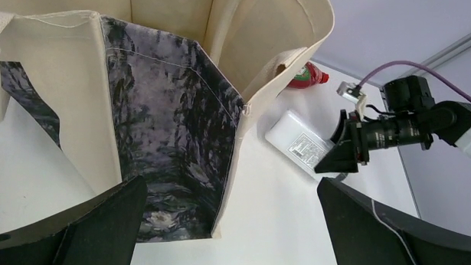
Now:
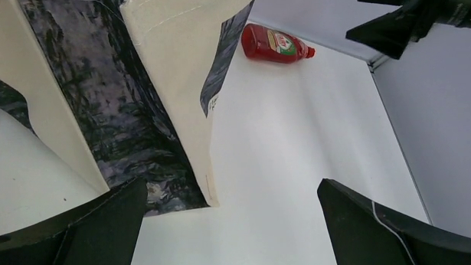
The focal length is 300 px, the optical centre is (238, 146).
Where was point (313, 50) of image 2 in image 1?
[327, 75]
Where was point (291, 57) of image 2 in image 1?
[305, 83]
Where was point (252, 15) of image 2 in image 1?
hidden
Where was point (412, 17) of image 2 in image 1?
moved
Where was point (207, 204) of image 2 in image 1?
[210, 236]
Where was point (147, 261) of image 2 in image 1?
out of view
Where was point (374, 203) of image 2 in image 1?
on the gripper
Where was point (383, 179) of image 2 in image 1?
hidden
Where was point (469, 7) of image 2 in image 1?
moved
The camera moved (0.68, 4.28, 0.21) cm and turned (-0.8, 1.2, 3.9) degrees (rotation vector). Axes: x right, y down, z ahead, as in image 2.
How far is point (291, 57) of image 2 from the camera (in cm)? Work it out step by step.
Match in image 1: (305, 83)
Lens distortion: small
Corrected for the turn = (305, 83) rotated by (0.8, -1.2, -3.9) degrees = (294, 75)
Shift in y = 75 - 57 = 18 px
Pixels from centre = 75 - 146 = -71 px
Depth = (focal length * move down - pixels from centre * move ahead) / shift = (300 * 4.28 - (-71) * 0.21) / 18 = (1284 - (-14.91)) / 18 = 1298.91 / 18 = 72.2 cm
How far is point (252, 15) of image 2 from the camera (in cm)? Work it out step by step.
Match in image 1: hidden, so can't triangulate
Depth by eye ≈ 77.9 cm
